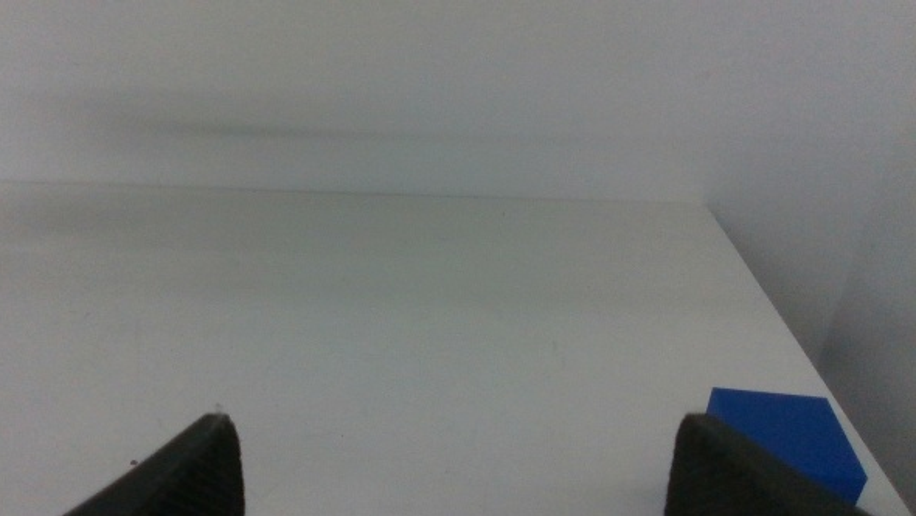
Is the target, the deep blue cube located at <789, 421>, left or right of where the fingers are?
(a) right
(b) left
(a) right
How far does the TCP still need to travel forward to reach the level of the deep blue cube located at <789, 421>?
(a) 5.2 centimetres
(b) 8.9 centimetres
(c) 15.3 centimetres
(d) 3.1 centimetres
(c) 15.3 centimetres
